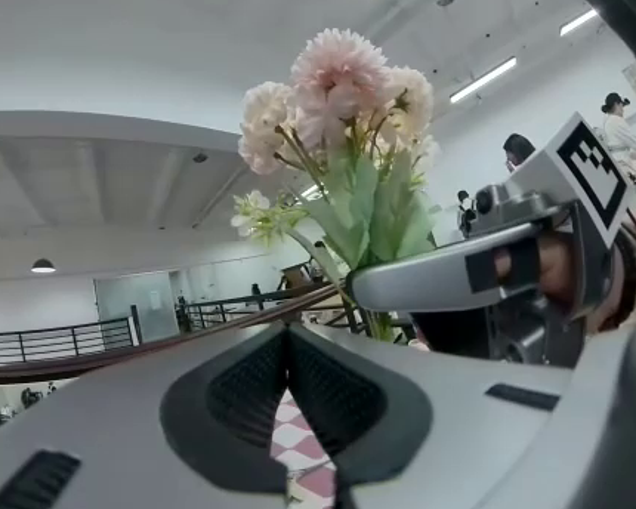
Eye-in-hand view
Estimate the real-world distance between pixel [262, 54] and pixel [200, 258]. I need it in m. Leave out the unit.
4.824
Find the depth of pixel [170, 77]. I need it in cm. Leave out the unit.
105.9
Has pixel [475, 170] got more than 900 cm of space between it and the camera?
No.
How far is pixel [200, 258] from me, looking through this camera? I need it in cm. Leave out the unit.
521.6
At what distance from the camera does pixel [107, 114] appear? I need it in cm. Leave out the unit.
73.5
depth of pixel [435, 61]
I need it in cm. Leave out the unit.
254.0
